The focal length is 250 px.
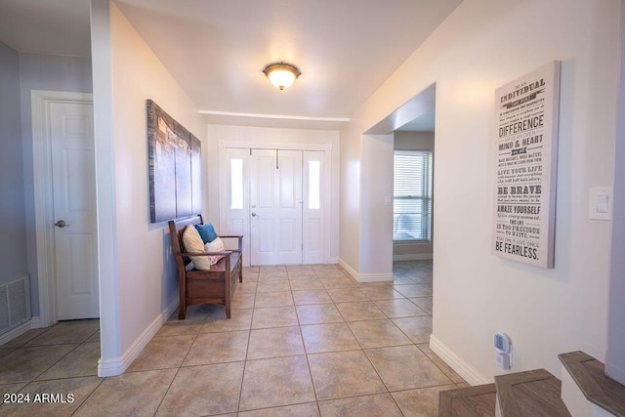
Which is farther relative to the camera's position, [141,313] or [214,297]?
[214,297]

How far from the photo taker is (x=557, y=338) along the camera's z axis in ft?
3.61

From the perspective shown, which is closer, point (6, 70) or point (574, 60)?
point (574, 60)

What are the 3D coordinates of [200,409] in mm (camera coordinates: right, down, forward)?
(-622, 1119, 1410)

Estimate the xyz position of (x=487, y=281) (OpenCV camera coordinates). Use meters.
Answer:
(1.01, 0.42, 1.46)

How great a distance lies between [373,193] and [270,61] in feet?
6.83

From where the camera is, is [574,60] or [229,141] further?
[229,141]

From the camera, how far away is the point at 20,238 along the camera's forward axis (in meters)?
2.16

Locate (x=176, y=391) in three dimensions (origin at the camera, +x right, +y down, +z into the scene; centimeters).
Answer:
(-83, 112, 155)

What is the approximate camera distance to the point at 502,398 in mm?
983

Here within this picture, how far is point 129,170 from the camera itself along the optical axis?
5.98 feet

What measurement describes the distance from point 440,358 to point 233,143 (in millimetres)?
3950

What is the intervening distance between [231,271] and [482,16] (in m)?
2.87

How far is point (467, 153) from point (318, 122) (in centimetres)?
282

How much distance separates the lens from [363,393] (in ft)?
5.06

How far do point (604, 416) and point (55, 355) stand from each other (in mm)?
3007

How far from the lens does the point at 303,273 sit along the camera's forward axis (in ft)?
13.0

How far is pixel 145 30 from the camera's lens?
1.92m

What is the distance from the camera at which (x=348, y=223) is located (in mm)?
4090

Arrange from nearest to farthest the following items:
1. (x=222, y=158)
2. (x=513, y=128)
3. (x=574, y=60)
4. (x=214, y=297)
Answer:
(x=574, y=60) → (x=513, y=128) → (x=214, y=297) → (x=222, y=158)

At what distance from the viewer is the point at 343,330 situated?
7.47ft

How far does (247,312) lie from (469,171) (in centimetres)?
235

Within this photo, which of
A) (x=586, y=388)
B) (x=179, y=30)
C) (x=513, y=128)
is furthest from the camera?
(x=179, y=30)
